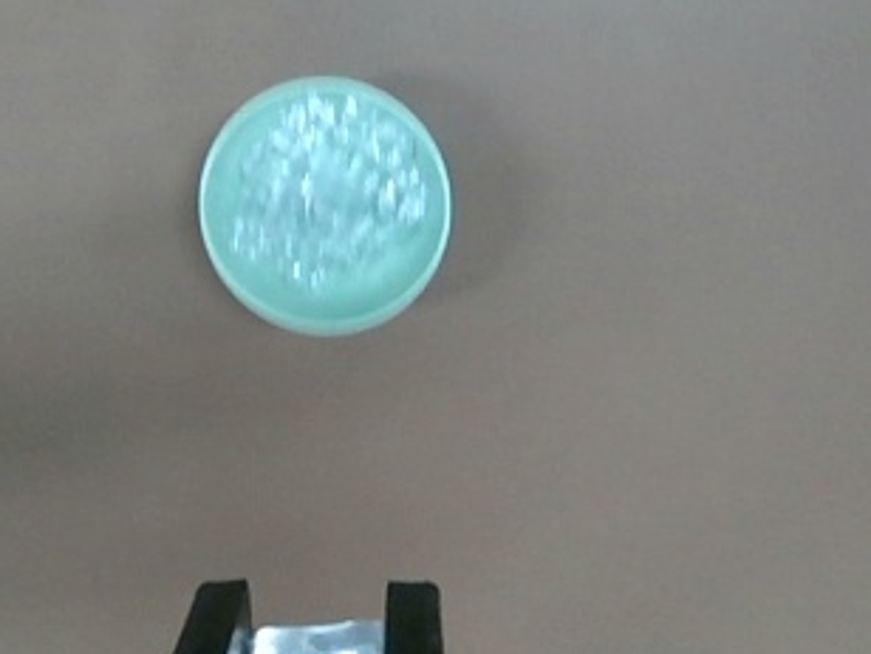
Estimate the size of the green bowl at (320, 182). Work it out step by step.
Physical size: about 13.5 cm
Edge pixels: (234, 116), (414, 296)
Size in the image = sqrt((414 - 234)^2 + (296 - 116)^2) = 255 px
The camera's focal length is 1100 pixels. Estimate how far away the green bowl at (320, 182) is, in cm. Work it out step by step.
Depth = focal length * physical size / size in the image = 1100 * 13.5 / 255 = 58.2 cm
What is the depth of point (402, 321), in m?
0.643
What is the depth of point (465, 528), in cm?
66.6
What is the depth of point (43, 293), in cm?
65.2
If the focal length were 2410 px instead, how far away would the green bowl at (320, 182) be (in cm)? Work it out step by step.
Depth = focal length * physical size / size in the image = 2410 * 13.5 / 255 = 127.6 cm
